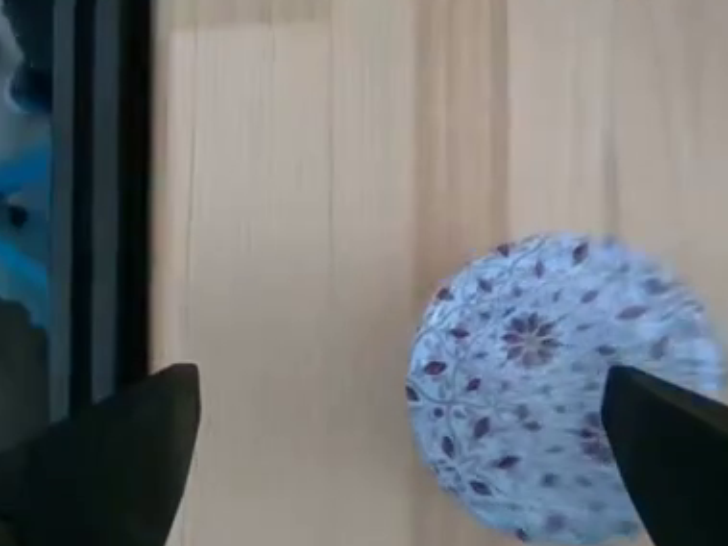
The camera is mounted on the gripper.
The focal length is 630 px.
Query: Identify whether the lavender patterned puck is left or right of the gripper in the image.
Result: Right
Query: tcp to the lavender patterned puck along the approach axis, how far
Result: 0.6 cm
